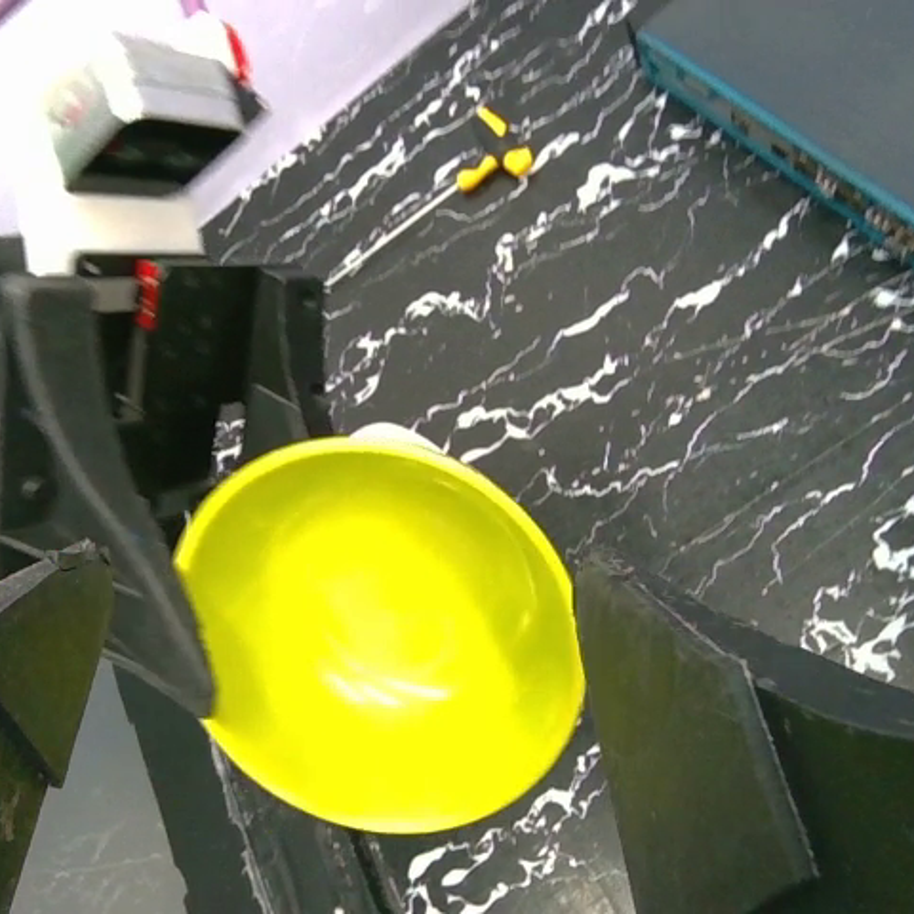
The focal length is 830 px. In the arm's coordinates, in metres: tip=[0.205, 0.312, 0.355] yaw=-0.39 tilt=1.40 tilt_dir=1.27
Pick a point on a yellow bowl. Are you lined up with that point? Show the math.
Yellow bowl: at (376, 576)
Where the gripper would land, going straight down: (512, 681)
Offset right in the image ≈ -0.034 m
Offset up in the image ≈ 0.032 m
Image right, in the arm's axes = (cos(yaw), sin(yaw)) = (cos(-0.39), sin(-0.39)) = (0.925, -0.380)
Image up, in the arm's axes = (-sin(yaw), cos(yaw)) = (0.380, 0.925)
Move = offset right × image right + offset up × image up = -0.034 × (0.925, -0.380) + 0.032 × (0.380, 0.925) = (-0.019, 0.043) m
Goal = tip + move = (0.205, 0.312) + (-0.019, 0.043) = (0.186, 0.355) m
Length of the move = √((-0.019)² + 0.043²) = 0.047 m
Lined up (within 0.02 m)? 0.047 ≥ 0.02, so no
